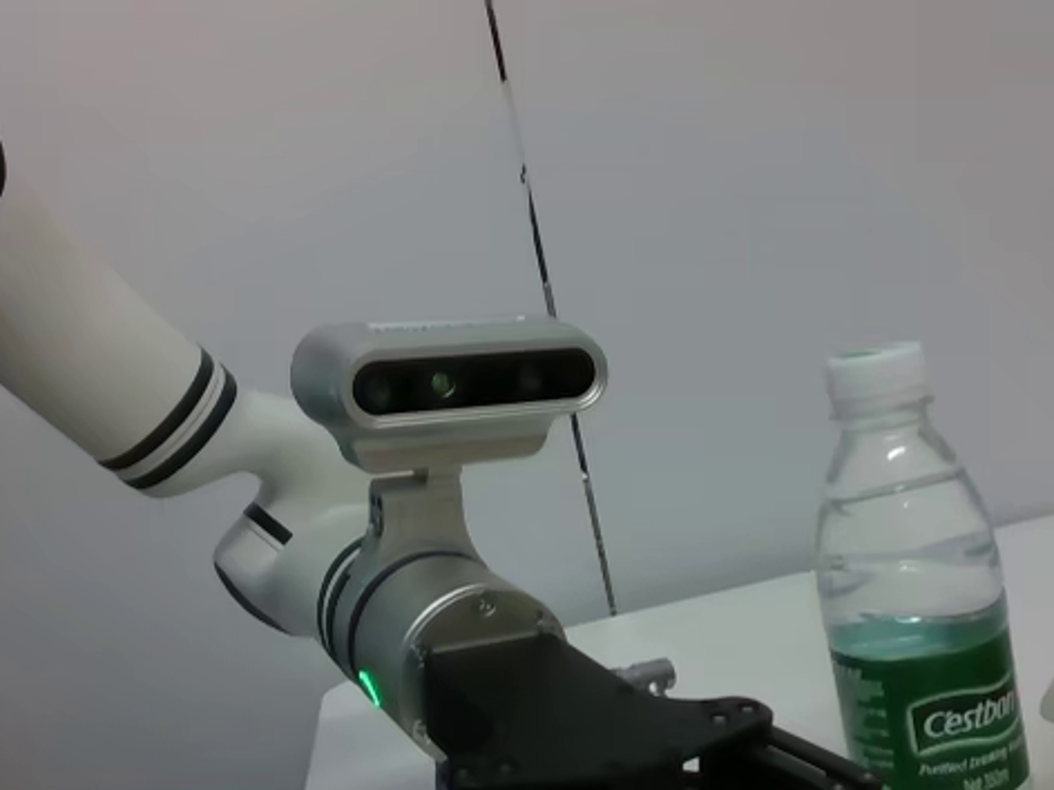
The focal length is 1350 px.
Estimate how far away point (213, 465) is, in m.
0.54
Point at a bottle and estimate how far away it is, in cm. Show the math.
Pixel: (909, 567)
Edges: (828, 632), (1006, 603)
Size in the image = sqrt((1006 - 828)^2 + (632 - 603)^2) = 180 px
Actual size ≈ 5.7 cm
Depth = focal length * actual size / size in the image = 1350 * 5.7 / 180 = 42.8 cm
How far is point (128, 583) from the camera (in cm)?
83.3
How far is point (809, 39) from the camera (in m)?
0.81
